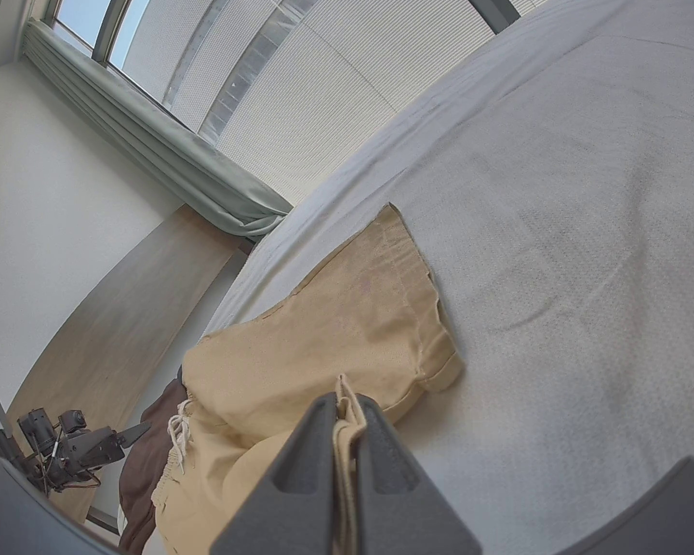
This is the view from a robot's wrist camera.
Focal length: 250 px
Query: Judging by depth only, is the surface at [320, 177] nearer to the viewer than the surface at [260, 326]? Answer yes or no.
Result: No.
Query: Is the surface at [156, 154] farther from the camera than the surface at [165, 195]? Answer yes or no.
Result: No.
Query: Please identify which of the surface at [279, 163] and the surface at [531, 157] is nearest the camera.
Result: The surface at [531, 157].
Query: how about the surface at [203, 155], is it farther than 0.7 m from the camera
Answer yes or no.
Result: Yes.
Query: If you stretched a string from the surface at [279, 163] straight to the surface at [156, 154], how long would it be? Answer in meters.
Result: approx 0.657 m
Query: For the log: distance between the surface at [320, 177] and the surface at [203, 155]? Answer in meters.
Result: It's about 0.598 m.
